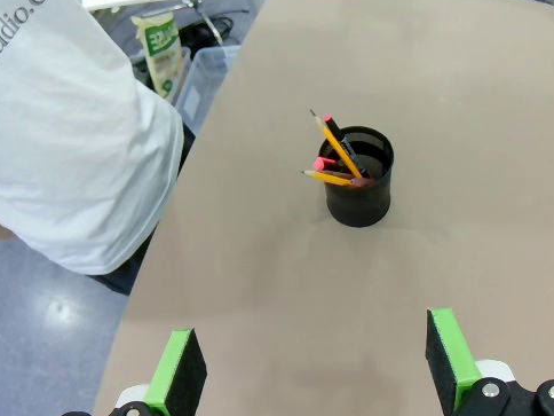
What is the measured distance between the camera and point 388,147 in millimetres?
445

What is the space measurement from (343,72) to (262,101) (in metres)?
0.138

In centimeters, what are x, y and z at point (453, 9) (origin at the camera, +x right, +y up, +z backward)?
(32.2, 37.0, -66.2)

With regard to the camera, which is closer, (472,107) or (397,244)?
(397,244)

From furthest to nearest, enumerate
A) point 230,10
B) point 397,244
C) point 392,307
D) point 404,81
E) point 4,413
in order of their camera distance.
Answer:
point 230,10 > point 4,413 > point 404,81 > point 397,244 > point 392,307

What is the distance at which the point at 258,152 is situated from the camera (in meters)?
0.594

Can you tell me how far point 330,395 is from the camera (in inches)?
16.93

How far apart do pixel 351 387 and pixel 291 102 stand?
0.417 m

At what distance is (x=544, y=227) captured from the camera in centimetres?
45.9

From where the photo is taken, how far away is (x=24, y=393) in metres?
1.499

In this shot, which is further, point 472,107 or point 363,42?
point 363,42

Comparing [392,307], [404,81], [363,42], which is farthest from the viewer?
[363,42]

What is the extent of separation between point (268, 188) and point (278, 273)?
0.399ft

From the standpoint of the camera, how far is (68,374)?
4.939 ft

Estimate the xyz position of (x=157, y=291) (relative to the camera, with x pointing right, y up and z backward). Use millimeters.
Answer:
(-159, -110, -529)

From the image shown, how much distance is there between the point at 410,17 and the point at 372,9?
0.238ft

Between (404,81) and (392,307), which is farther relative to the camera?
(404,81)

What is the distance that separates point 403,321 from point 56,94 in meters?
0.522

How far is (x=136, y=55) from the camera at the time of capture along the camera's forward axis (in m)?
2.094

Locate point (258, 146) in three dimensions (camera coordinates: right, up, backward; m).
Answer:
(-0.028, 0.090, -0.600)

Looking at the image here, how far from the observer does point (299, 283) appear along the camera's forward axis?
0.497 meters

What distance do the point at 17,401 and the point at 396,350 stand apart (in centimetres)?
183.9

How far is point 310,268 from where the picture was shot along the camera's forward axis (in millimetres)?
502
